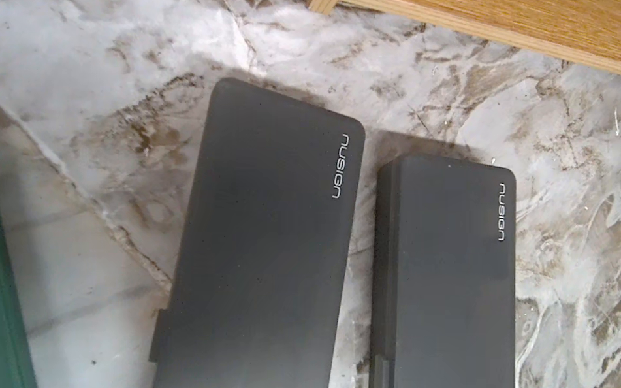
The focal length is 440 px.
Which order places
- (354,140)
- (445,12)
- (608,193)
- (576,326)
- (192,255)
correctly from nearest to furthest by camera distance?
1. (192,255)
2. (354,140)
3. (445,12)
4. (576,326)
5. (608,193)

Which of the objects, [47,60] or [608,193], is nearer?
[47,60]

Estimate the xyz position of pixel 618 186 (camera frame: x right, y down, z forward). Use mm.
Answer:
(204, -4, 280)

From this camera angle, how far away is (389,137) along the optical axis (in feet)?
0.759

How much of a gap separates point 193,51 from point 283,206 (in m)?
0.080

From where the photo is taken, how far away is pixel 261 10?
21.8 cm

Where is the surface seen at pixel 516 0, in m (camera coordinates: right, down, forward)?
(0.114, -0.098, 0.242)

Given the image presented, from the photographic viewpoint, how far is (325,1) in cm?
21.9

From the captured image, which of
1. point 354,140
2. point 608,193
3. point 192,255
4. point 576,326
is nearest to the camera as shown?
point 192,255

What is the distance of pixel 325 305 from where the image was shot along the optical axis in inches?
7.11

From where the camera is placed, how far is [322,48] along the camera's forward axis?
225mm

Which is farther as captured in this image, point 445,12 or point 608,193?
point 608,193

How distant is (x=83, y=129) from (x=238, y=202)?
0.070 metres

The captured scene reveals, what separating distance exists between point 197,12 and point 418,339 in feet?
0.559

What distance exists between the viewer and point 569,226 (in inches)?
10.30

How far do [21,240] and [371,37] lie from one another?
7.14 inches

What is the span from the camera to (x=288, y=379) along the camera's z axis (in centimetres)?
17.2

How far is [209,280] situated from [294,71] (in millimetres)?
105

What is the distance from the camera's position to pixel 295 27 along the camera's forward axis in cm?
22.2

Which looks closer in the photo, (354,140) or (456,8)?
(354,140)

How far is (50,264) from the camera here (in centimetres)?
17.6

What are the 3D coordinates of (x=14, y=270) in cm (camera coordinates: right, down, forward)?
(-11.1, 2.8, 17.2)

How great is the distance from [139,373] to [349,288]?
0.098 meters
